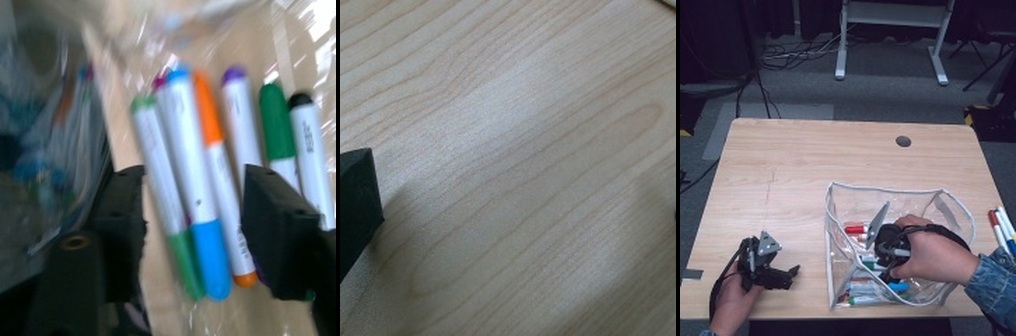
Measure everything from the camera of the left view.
At what distance from the camera does the spot at pixel (206, 237) appear, in millimetres? -> 183
At what distance from the camera does the blue marker at (193, 203) appear, in millimetres? -> 188
At what distance from the camera does the spot at pixel (164, 238) appear, in millimetres? -> 205
At what distance from the camera does the spot at pixel (217, 139) appear, in millimetres? -> 184
